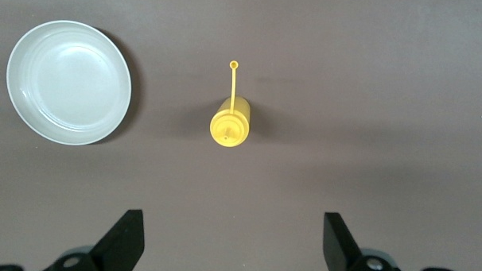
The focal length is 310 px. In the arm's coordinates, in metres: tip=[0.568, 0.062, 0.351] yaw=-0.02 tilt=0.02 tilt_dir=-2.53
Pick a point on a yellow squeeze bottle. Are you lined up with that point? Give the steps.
Yellow squeeze bottle: pixel (231, 121)
Where the gripper would land: (249, 133)
Offset right in the image ~ -0.020 m
Offset up in the image ~ 0.018 m
Image right, in the arm's axes = (cos(yaw), sin(yaw)) = (cos(-0.02), sin(-0.02)) = (1.000, -0.020)
Image up, in the arm's axes = (-sin(yaw), cos(yaw)) = (0.020, 1.000)
Move = offset right * image right + offset up * image up = -0.020 * (1.000, -0.020) + 0.018 * (0.020, 1.000) = (-0.020, 0.018) m
New position = tip + move = (0.568, 0.062) + (-0.020, 0.018) = (0.548, 0.080) m
Length of the move = sqrt((-0.020)**2 + 0.018**2) = 0.027 m
Lined up (within 0.02 m)? 0.027 >= 0.02, so no
